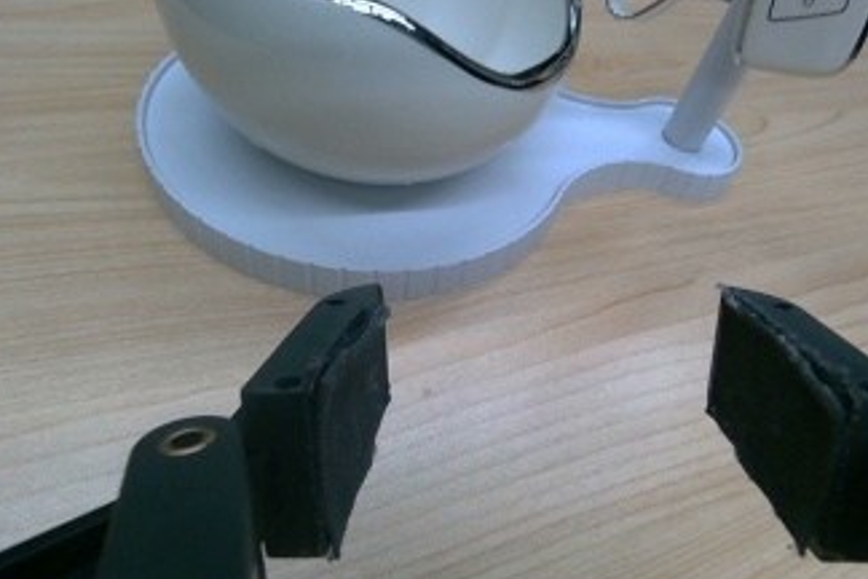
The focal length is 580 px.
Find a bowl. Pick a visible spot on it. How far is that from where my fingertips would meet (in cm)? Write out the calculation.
Where the fingertips would meet: pixel (545, 333), depth ≈ 11.4 cm
Bowl: pixel (379, 73), depth ≈ 15.0 cm
Forward = object depth - fingertip depth = 15.0 - 11.4 = 3.6 cm
Right of the fingertips ≈ -4.0 cm
Down from the fingertips ≈ -6.5 cm
Straight-line distance = √(forward² + right² + down²) = √(3.6² + (-4.0)² + (-6.5)²) = 8.4 cm
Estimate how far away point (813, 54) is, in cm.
19.8
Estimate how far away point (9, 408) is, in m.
0.153
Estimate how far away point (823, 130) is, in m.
0.337
